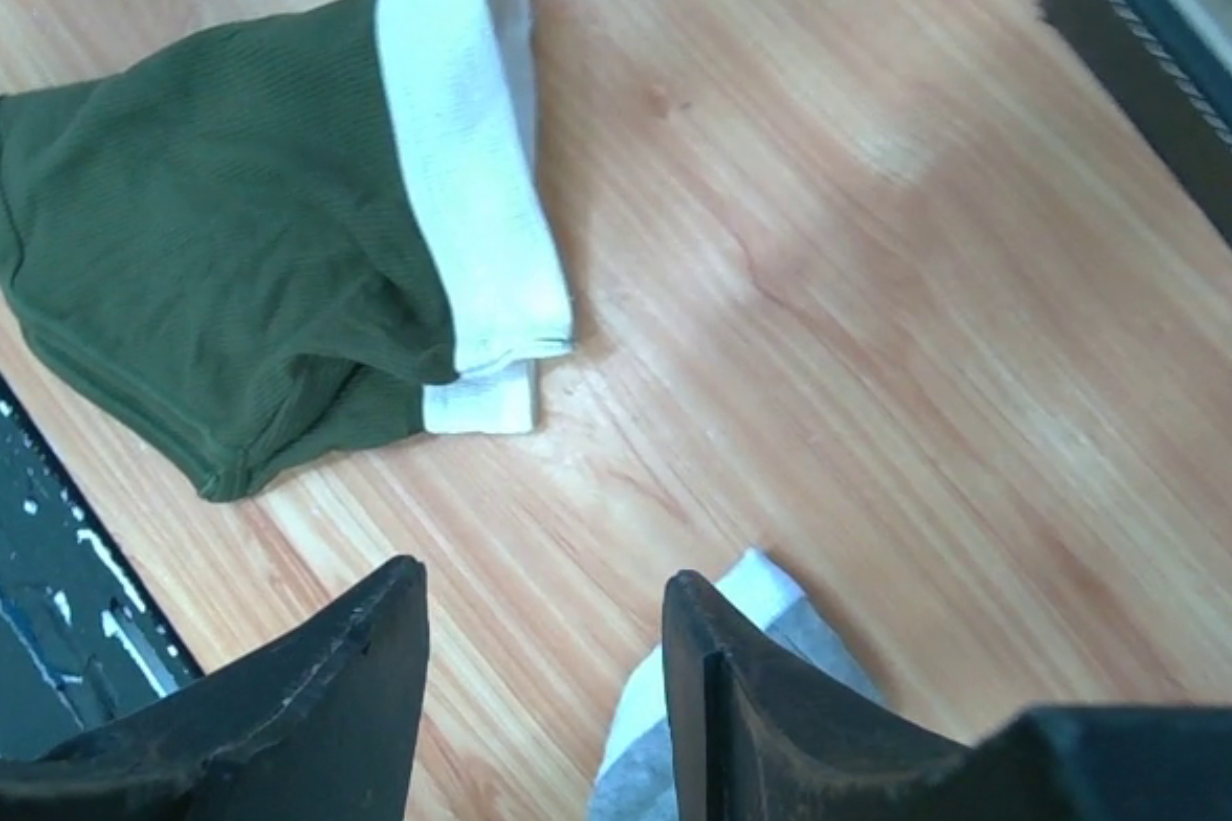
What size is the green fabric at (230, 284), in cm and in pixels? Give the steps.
True size ~ 14.6 cm
Opposite edges: (156, 56), (290, 466)
Size in the image = sqrt((290 - 156)**2 + (466 - 56)**2) = 431 px
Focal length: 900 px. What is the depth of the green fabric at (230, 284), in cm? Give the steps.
Depth = focal length * true size / size in the image = 900 * 14.6 / 431 = 30.5 cm
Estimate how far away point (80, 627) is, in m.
0.369
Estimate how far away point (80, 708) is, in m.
0.371
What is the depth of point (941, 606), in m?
0.238
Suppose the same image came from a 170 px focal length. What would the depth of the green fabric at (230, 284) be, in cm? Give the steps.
Depth = focal length * true size / size in the image = 170 * 14.6 / 431 = 5.8 cm
